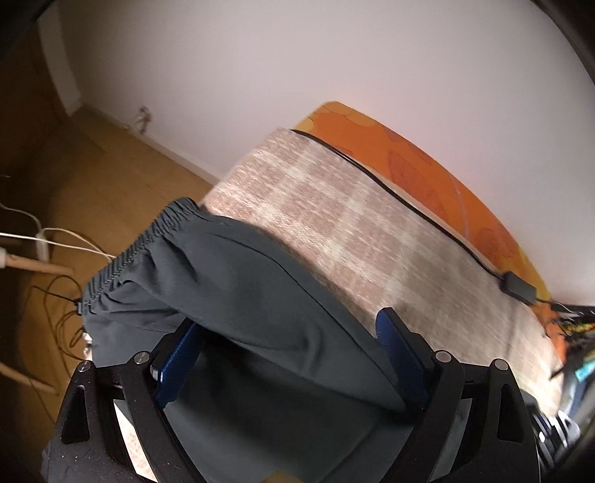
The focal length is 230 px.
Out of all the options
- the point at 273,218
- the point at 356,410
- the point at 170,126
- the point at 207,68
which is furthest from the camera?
the point at 170,126

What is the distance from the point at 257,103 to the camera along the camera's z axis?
0.893 ft

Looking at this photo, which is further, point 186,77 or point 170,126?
point 170,126

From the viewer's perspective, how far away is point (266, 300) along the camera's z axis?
0.340 feet

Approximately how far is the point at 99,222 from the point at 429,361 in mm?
629

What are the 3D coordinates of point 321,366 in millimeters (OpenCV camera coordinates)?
(13, 56, 96)

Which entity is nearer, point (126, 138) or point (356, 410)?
point (356, 410)

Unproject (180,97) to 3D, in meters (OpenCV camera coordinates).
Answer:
(-0.212, -0.279, 0.321)

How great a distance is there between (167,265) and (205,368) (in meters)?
0.056

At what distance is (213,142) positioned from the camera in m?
0.390

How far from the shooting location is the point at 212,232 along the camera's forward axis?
116 millimetres

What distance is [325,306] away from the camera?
10.4cm

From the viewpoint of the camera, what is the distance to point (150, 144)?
501 millimetres

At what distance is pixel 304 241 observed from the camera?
0.129m

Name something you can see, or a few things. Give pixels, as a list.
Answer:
- wooden floor (93, 193)
- beige checked blanket (335, 208)
- elastic waistband (126, 253)

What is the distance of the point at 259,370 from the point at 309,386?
0.026 m

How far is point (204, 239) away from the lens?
114 millimetres

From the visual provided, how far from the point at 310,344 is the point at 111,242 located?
517mm
